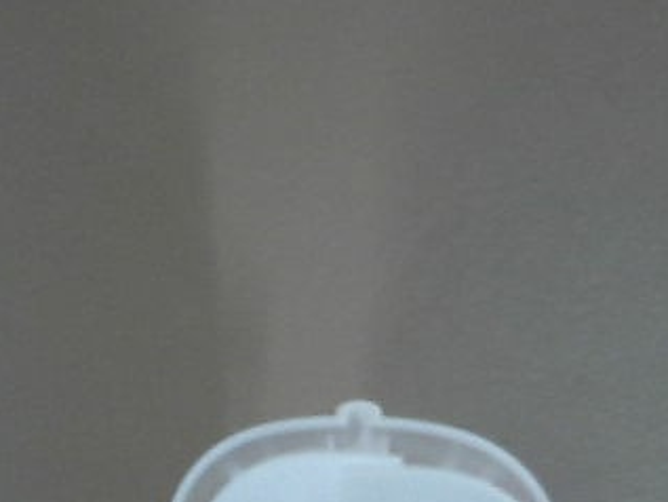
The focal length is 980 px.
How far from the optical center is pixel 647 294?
8.13 inches

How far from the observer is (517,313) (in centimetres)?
20.2

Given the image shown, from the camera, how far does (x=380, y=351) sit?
7.91 inches

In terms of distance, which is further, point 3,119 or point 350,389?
point 350,389

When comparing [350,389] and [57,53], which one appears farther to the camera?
[350,389]

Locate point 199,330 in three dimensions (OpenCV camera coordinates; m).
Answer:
(-0.027, 0.016, 0.193)

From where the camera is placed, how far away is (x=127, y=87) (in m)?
0.176

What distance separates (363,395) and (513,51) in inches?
2.98

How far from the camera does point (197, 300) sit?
0.627 ft

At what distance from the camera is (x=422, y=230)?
191 mm

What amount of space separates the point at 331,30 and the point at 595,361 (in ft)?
0.291

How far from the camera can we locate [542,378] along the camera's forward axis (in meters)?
0.208

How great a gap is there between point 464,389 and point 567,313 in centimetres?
2.6

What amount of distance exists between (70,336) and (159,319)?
0.71 inches

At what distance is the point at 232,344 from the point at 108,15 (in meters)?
0.068

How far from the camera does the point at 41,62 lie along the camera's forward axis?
174 mm

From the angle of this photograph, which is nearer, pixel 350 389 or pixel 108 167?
pixel 108 167

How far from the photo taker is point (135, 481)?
8.11 inches

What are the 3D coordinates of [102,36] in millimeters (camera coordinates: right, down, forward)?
(-42, -39, 174)

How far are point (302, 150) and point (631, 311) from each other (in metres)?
0.076

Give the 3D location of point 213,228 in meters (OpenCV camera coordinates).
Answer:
(-0.023, -0.004, 0.185)
